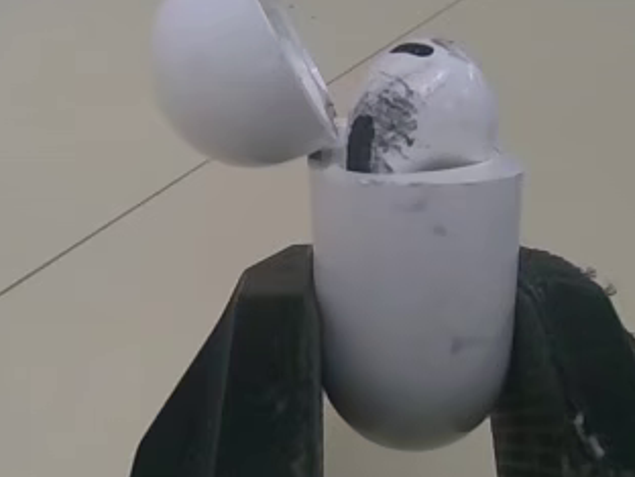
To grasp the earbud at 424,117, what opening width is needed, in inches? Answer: 0.5 inches
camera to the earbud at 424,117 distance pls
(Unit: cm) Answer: 7.2 centimeters
